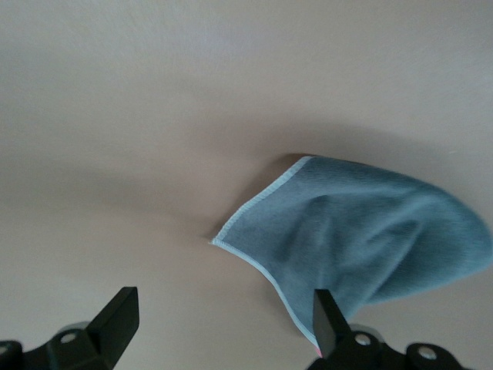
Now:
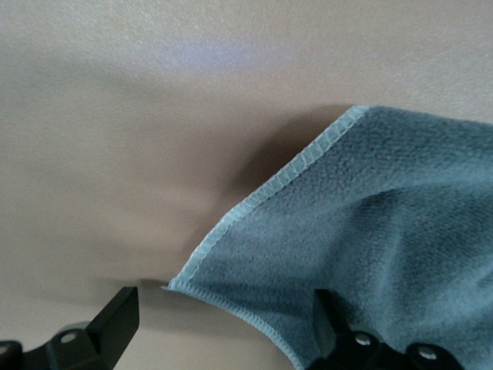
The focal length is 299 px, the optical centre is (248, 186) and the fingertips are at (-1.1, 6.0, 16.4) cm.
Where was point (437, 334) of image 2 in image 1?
[350, 270]
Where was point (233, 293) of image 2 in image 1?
[244, 248]
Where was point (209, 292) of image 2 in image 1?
[232, 247]
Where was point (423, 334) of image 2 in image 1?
[343, 270]
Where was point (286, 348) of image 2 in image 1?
[271, 279]
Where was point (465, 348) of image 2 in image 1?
[364, 276]
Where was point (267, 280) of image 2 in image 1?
[262, 241]
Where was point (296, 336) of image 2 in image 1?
[276, 271]
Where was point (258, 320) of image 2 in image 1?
[257, 263]
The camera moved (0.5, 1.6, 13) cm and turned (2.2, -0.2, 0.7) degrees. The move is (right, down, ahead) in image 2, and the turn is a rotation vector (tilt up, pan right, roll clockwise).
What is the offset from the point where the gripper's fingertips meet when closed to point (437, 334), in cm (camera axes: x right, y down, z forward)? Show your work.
Match in image 1: (350, 270)
Lens distortion: small
With the camera's turn undone = (350, 270) rotated by (-2.2, 0.2, -0.7) degrees = (353, 281)
Parallax in x = 353 - 437 = -84 px
Pixels from centre = 353 - 248 = 105 px
Depth = (focal length × move right - pixels from centre × move ahead) / parallax = (299 × 0.5 - 105 × 13) / (-84) = (149.5 - 1365) / (-84) = -1215.5 / (-84) = 14.5 cm
Right of the camera = (x - centre x) × depth / focal length = (437 - 248) × 14.5 / 299 = 9.2 cm
Down from the camera = (y - centre y) × depth / focal length = (334 - 186) × 14.5 / 299 = 7.2 cm
From the fingertips = (right, down, depth) - fingertips = (9.2, 7.2, 14.5) - (-1.1, 6.0, 16.4) = (10.3, 1.2, -1.9) cm
Would closing now pinch that exact spot? no
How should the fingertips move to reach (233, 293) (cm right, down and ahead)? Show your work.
Match in image 1: (244, 248)
Lens distortion: small
With the camera's turn undone = (244, 248) rotated by (-2.2, 0.2, -0.7) degrees = (246, 260)
Parallax in y = 260 - 293 = -33 px
Pixels from centre = 260 - 186 = 74 px
Depth = (focal length × move down - pixels from centre × move ahead) / parallax = (299 × 1.6 - 74 × 13) / (-33) = (478.4 - 962) / (-33) = -483.6 / (-33) = 14.7 cm
Right of the camera = (x - centre x) × depth / focal length = (233 - 248) × 14.7 / 299 = -0.7 cm
Down from the camera = (y - centre y) × depth / focal length = (293 - 186) × 14.7 / 299 = 5.3 cm
From the fingertips = (right, down, depth) - fingertips = (-0.7, 5.3, 14.7) - (-1.1, 6.0, 16.4) = (0.4, -0.7, -1.7) cm
Would closing now pinch that exact spot? yes
